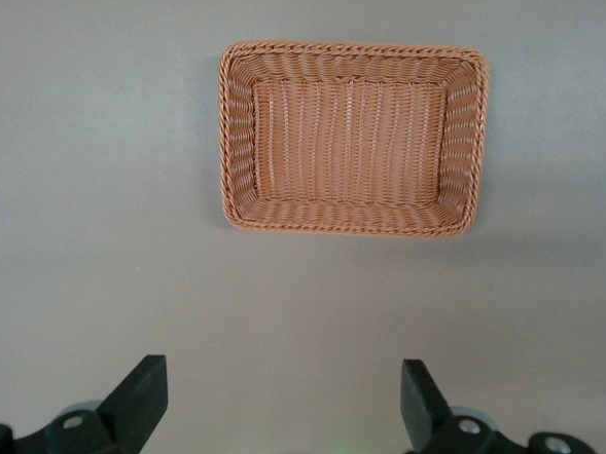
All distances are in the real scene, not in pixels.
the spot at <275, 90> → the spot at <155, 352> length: 465 mm
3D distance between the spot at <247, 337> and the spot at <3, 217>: 427 mm
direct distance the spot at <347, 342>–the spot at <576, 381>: 388 mm
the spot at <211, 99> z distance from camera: 579 mm
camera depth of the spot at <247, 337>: 654 mm
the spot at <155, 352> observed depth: 666 mm
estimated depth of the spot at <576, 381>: 646 mm
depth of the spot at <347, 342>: 648 mm
